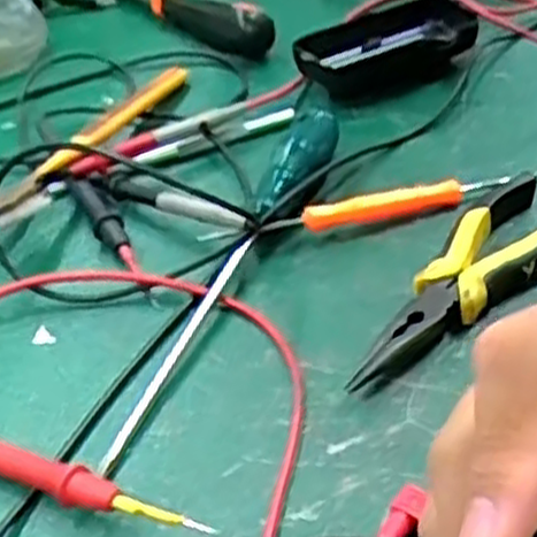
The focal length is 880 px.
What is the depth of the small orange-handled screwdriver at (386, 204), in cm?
42.4
